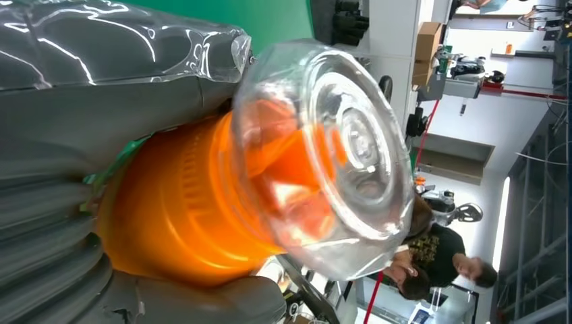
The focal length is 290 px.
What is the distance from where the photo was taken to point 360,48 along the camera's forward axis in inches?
109.43
